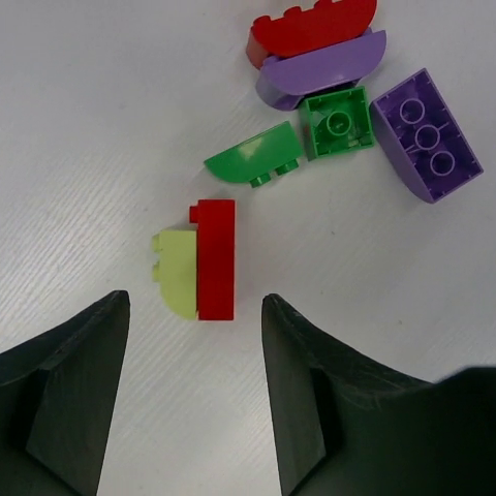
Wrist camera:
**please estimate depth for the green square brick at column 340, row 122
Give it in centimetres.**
21.6

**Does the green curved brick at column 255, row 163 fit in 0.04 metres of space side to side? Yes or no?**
yes

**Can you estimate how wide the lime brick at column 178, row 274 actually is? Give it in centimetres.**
2.3

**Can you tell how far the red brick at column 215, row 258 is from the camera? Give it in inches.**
8.2

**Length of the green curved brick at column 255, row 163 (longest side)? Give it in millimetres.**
45

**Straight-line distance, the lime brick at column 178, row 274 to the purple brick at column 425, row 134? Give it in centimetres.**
15.2

